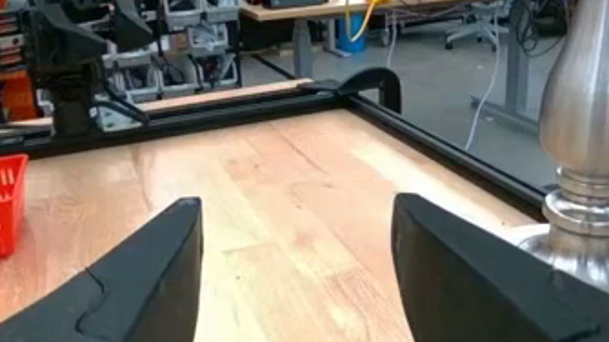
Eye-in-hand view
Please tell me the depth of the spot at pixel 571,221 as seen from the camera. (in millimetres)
Depth: 338 millimetres.
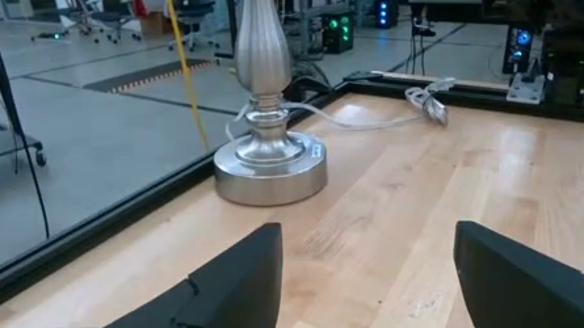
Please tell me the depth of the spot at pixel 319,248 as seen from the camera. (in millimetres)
Depth: 378 millimetres.
